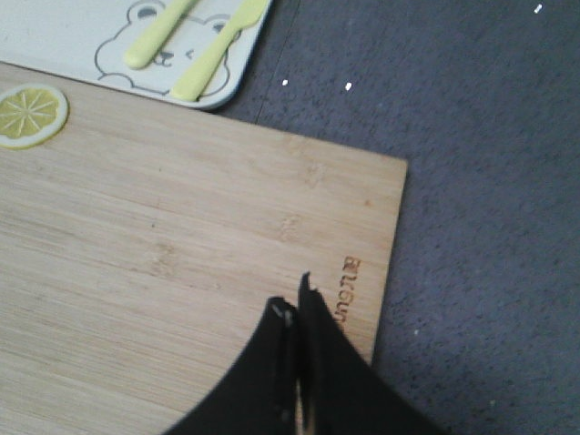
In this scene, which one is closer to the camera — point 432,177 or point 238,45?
point 432,177

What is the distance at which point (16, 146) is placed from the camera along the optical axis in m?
0.316

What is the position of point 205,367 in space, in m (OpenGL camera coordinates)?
(-0.049, -0.086, -0.261)

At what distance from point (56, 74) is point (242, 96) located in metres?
0.145

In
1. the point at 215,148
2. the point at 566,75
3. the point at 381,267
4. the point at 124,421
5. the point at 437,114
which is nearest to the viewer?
the point at 124,421

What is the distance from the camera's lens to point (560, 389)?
279 mm

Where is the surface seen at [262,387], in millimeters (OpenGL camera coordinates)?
(-4, -28, -75)

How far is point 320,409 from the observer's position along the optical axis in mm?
69

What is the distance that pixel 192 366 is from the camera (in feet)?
0.855

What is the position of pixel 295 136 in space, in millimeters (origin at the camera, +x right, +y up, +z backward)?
(4, 60, -331)

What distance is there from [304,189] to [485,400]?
0.564ft

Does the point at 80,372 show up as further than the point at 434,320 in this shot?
No

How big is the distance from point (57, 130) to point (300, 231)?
0.191 meters

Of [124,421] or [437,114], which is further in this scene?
[437,114]

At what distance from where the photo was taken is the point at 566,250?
32.0 centimetres

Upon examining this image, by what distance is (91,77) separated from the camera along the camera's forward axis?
36.6 cm

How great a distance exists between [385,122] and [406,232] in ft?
0.321

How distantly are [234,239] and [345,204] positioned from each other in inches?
3.14

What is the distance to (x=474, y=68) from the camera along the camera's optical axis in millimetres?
392

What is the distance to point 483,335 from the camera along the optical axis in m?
0.291

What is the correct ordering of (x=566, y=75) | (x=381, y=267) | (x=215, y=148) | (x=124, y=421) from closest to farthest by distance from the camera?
(x=124, y=421)
(x=381, y=267)
(x=215, y=148)
(x=566, y=75)

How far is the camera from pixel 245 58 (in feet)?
1.212
